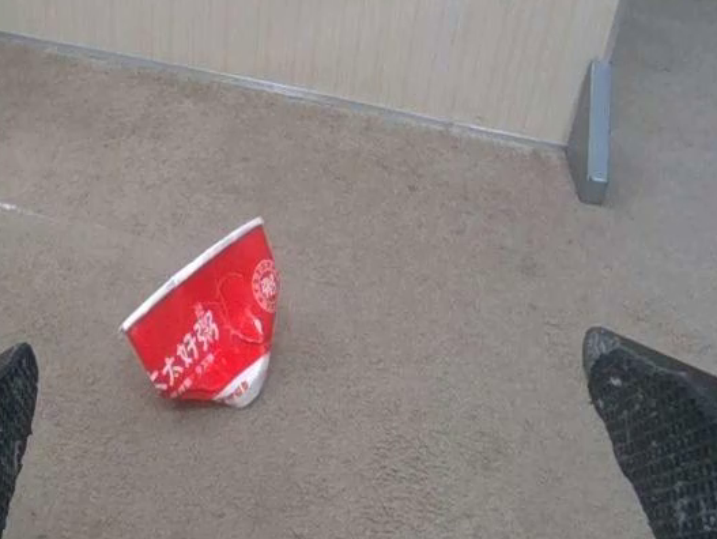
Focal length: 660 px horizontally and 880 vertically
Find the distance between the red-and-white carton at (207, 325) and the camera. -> That's 22.1 in.
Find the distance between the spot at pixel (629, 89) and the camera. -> That's 52.2 in.
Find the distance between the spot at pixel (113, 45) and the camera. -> That's 43.0 in.
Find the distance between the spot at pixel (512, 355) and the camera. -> That's 26.9 in.
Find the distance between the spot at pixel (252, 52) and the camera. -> That's 42.1 in.
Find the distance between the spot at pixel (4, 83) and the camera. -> That's 37.1 in.
